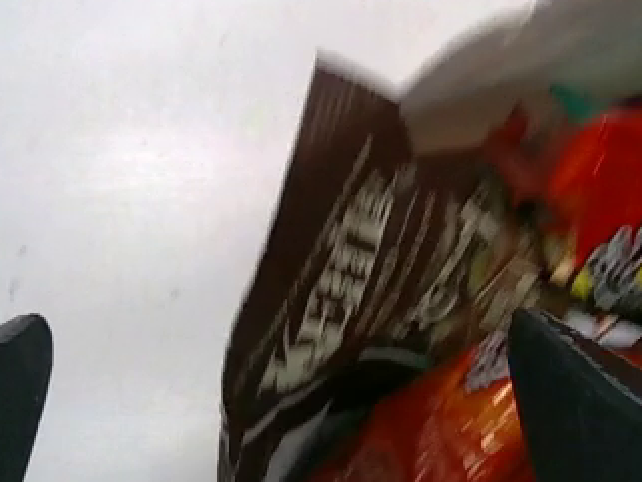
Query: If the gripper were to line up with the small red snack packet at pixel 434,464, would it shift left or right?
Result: Right, that's it.
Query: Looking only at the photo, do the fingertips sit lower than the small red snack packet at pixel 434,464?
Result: No.
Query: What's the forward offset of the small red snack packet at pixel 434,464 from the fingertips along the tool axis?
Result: Looks like 0.005 metres.
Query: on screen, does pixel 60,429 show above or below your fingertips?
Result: Pixel 60,429 appears below the fingertips in the camera image.
